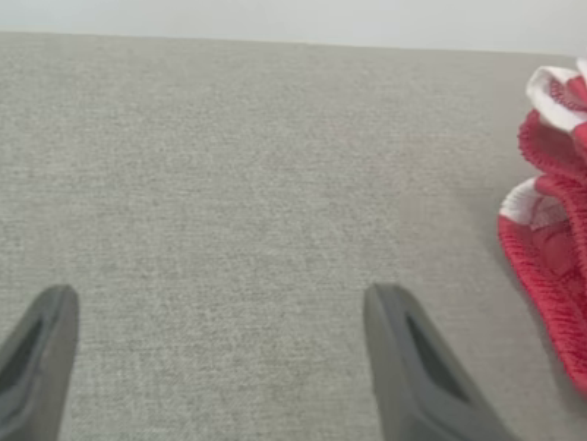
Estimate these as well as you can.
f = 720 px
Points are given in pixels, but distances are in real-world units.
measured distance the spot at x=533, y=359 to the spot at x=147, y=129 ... 176 mm
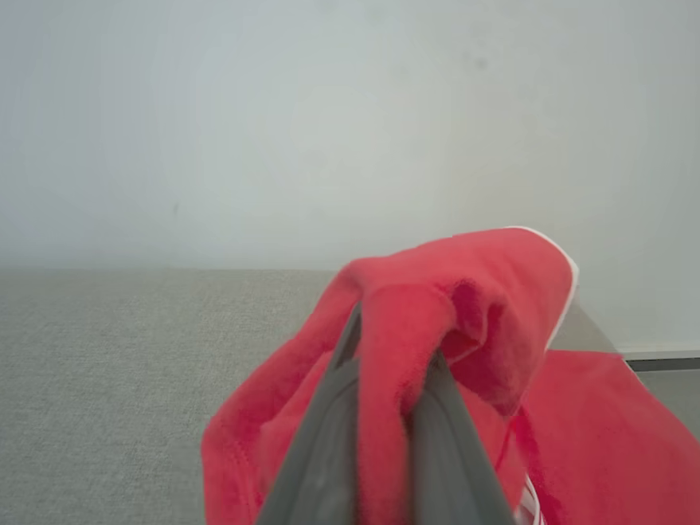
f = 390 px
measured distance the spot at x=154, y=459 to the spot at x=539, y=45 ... 545 mm
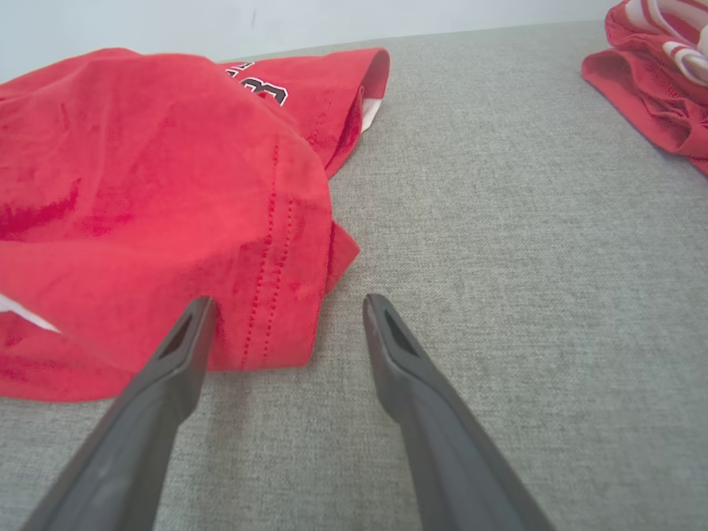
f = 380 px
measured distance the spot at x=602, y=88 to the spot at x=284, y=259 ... 217 mm
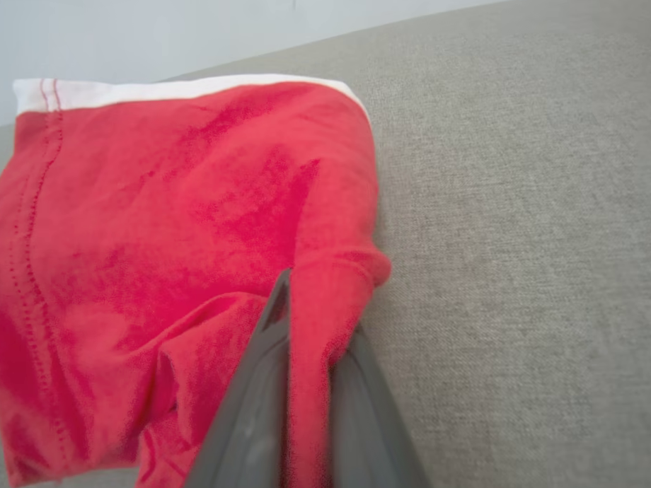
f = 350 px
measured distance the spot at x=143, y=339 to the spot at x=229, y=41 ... 509 mm
